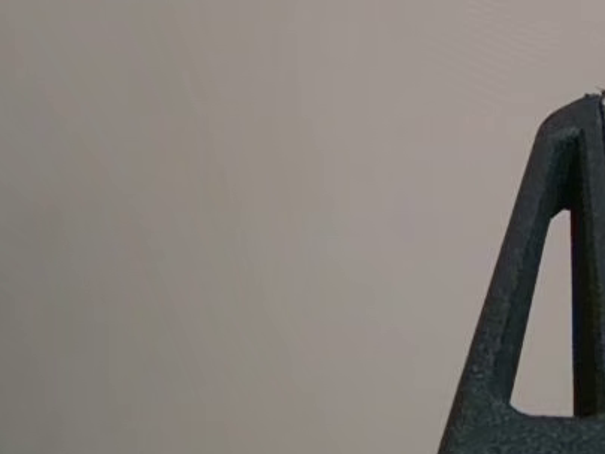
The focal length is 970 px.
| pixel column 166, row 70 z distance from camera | 17 inches. |
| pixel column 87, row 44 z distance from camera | 17 inches. |
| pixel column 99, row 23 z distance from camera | 17 inches. |
